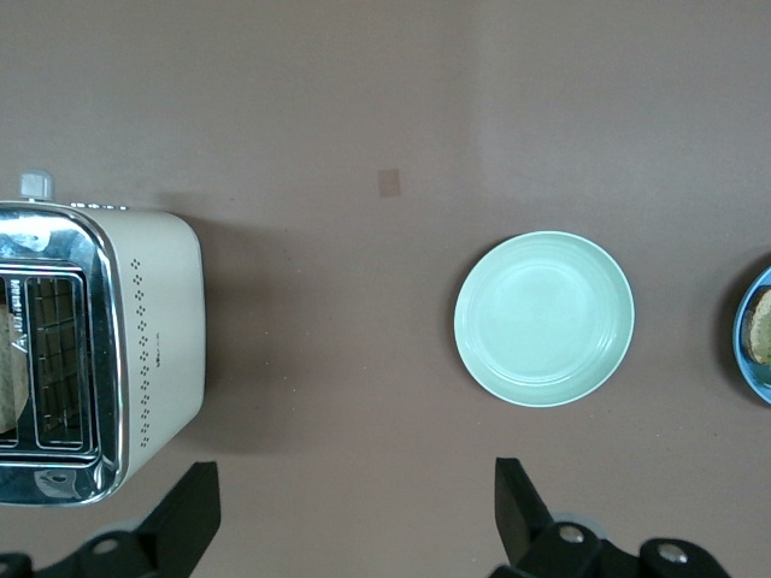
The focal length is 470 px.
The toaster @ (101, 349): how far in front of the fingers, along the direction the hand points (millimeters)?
199 mm

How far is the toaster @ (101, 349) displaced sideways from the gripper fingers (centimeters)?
left: 21.5 cm

